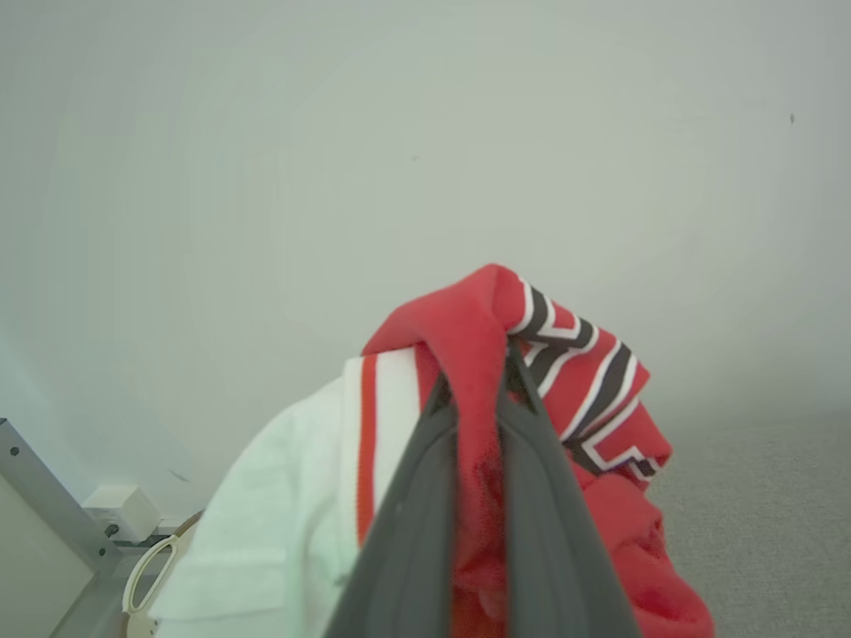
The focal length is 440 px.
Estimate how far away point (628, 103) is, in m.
0.360
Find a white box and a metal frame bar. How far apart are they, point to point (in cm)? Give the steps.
White box: pixel (121, 509), depth ≈ 60.8 cm
Metal frame bar: pixel (33, 479), depth ≈ 55.6 cm
Gap across the image ≈ 10.5 cm
Depth gap = 60.8 - 55.6 = 5.2 cm
Distance = √(gap across the image² + depth gap²) = √(10.5² + 5.2²) = 11.7 cm
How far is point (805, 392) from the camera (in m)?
0.447
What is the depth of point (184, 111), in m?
0.397
